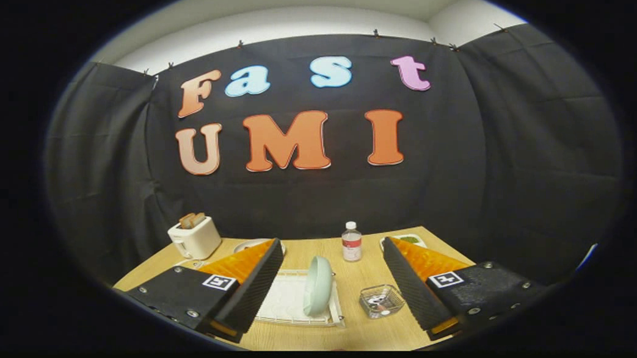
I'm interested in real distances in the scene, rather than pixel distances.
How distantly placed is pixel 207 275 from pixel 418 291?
101 millimetres

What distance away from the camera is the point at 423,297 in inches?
2.57

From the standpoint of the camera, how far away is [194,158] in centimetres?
85.5

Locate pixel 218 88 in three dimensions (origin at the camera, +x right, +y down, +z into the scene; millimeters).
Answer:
(-487, -496, 785)

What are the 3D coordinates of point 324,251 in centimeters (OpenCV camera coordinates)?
(2.1, 31.7, 71.5)

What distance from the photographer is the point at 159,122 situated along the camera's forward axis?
80.7cm

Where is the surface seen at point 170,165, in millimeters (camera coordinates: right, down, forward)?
(-800, -74, 859)

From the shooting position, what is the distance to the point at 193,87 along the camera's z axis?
785 millimetres

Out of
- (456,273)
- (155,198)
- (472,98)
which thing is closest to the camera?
(456,273)

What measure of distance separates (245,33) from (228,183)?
0.930 metres

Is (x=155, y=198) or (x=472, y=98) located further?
(x=155, y=198)

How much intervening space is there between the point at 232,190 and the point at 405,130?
83.6cm

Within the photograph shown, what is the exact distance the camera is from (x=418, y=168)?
0.805m

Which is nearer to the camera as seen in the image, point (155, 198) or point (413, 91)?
point (413, 91)

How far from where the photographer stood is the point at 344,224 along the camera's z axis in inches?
33.65

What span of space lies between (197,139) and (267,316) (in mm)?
897

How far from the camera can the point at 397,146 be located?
79.3 cm

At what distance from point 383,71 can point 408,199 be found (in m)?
0.681

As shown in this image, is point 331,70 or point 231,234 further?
point 231,234

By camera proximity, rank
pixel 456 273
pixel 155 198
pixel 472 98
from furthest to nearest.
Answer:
1. pixel 155 198
2. pixel 472 98
3. pixel 456 273

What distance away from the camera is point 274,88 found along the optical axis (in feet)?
2.549

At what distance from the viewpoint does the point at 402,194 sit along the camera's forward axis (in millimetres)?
827

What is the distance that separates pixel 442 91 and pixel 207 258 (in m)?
1.326
